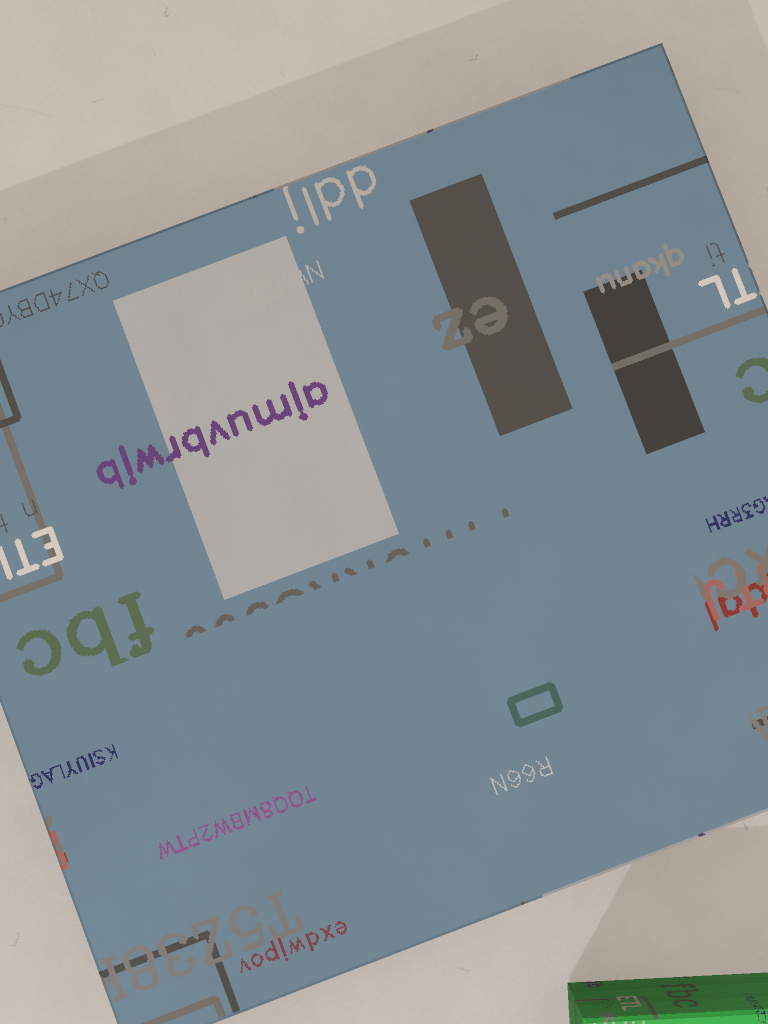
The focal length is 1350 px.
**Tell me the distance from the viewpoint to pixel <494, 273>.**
about 30.8 cm

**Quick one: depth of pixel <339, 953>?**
about 30.1 cm

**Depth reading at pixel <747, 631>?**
about 30.4 cm

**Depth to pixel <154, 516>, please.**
about 30.6 cm

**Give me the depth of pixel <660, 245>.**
about 30.8 cm

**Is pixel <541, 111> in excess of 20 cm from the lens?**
yes

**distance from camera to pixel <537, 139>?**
about 30.9 cm

